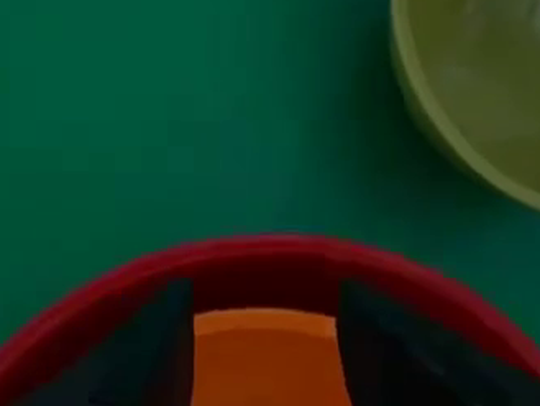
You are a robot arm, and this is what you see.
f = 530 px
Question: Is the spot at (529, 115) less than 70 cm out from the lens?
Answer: yes

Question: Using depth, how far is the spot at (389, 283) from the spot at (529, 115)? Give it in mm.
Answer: 166 mm

